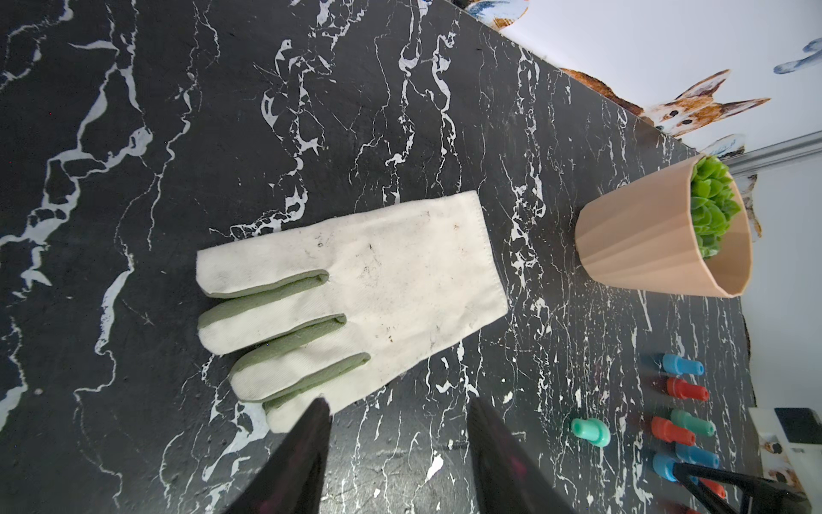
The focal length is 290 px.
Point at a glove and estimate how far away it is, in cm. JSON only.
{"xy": [356, 285], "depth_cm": 23.4}
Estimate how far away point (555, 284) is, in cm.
35.1
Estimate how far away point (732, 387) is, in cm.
51.4
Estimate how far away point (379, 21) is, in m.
0.290
